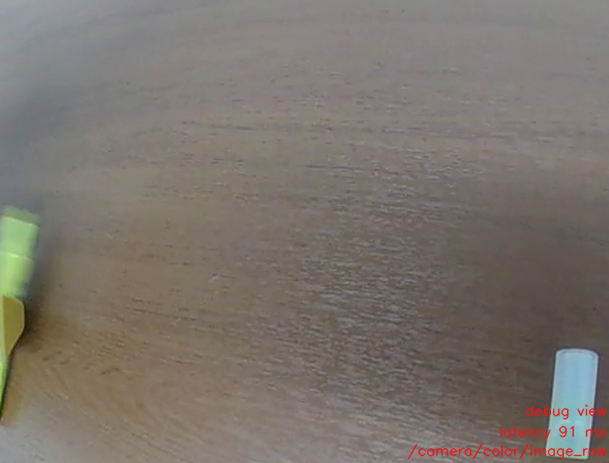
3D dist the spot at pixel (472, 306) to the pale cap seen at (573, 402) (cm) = 5.1
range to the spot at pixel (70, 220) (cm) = 30.2
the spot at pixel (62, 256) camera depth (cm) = 29.5
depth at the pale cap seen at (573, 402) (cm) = 17.1
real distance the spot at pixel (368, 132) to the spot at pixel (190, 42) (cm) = 13.7
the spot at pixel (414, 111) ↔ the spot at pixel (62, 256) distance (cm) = 19.9
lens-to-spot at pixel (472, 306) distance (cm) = 20.0
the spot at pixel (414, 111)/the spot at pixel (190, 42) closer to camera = spot at pixel (414, 111)
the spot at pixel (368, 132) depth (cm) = 24.4
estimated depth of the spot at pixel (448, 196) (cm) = 21.9
